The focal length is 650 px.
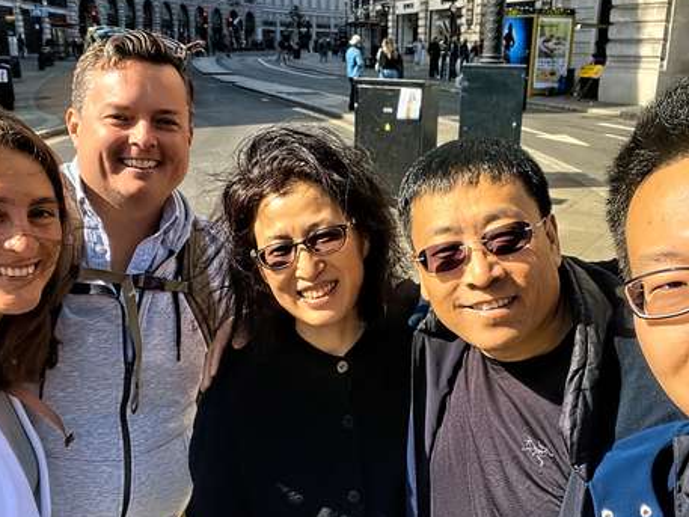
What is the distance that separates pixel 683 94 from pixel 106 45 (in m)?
1.63

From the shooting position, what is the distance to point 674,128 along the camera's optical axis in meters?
1.11

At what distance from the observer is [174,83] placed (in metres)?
2.02

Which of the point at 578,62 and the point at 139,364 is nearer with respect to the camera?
the point at 139,364

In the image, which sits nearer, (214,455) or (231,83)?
(214,455)

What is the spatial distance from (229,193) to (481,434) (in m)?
0.94

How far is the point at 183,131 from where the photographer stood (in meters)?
2.05

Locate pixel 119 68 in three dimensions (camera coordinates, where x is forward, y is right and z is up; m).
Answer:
(1.95, -0.67, 0.56)

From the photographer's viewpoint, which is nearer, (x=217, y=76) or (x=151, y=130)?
(x=151, y=130)

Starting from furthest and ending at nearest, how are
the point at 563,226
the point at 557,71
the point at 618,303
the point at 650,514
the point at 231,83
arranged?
the point at 231,83
the point at 557,71
the point at 563,226
the point at 618,303
the point at 650,514

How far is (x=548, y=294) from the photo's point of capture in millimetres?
1541

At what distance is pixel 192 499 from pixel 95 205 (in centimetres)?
90

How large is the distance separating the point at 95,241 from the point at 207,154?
411 inches

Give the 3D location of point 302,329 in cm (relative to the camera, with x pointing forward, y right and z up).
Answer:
(177, -11, -19)

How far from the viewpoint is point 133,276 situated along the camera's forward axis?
6.07ft

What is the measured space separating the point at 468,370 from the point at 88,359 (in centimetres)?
101

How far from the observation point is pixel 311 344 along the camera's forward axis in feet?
5.76

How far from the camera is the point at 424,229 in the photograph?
5.38 ft

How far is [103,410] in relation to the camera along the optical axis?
1.77m

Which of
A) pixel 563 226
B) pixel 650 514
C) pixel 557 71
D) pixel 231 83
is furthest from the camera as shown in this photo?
pixel 231 83

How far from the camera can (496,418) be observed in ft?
5.00

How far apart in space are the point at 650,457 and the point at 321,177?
103cm

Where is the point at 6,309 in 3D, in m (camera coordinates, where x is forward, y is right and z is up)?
(1.50, -0.77, -0.12)
